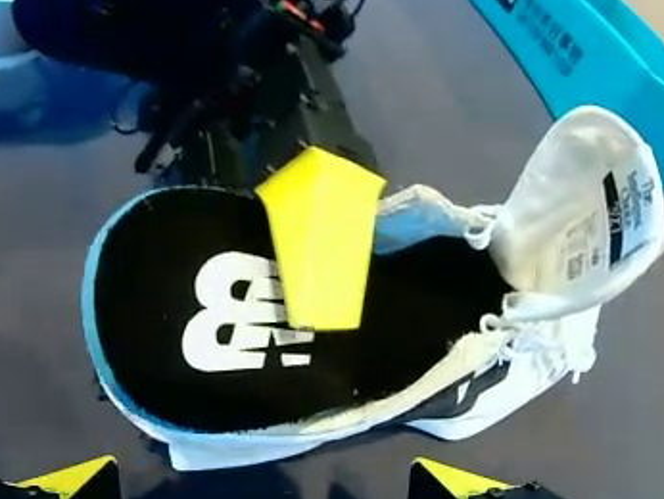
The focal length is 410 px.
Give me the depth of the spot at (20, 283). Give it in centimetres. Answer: 20.3 cm.
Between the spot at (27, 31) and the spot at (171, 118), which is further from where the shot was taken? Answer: The spot at (171, 118).
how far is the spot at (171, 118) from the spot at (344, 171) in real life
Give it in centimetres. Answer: 8.4 cm.
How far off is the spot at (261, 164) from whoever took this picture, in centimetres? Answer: 10.0 cm.
